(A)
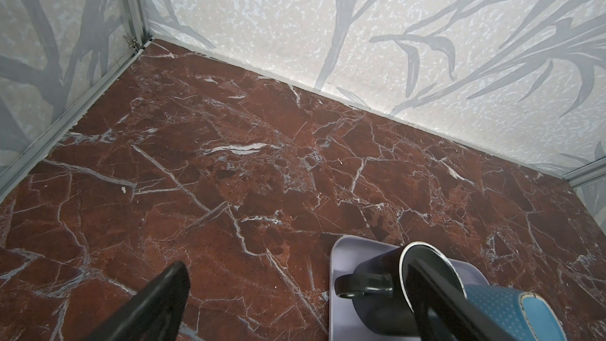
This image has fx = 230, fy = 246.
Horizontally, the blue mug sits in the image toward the right.
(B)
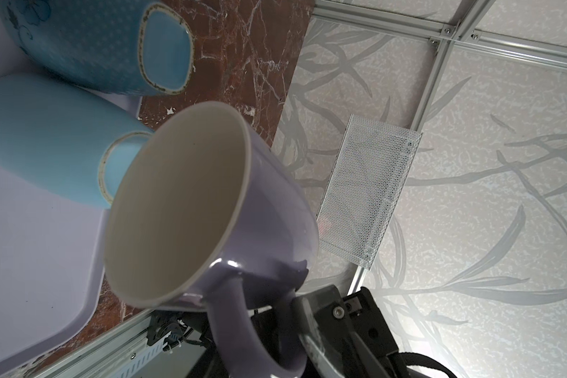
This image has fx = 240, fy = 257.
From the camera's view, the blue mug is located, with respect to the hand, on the left.
